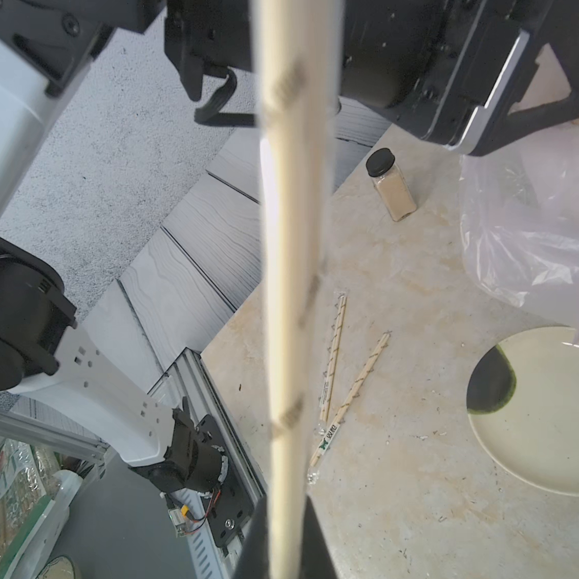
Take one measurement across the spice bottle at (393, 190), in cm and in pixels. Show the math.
True size ≈ 11.0 cm
Edges: (374, 151), (406, 216)
Size in pixels = sqrt((406 - 374)^2 + (216 - 151)^2) = 72 px
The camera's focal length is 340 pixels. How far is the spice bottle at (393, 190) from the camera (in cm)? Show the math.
Distance = focal length * true size / size in pixels = 340 * 11.0 / 72 = 51.9 cm
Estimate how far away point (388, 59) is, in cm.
14.8
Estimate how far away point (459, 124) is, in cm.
14.7
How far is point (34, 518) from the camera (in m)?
0.627
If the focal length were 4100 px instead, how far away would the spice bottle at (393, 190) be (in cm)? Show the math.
Distance = focal length * true size / size in pixels = 4100 * 11.0 / 72 = 626.4 cm
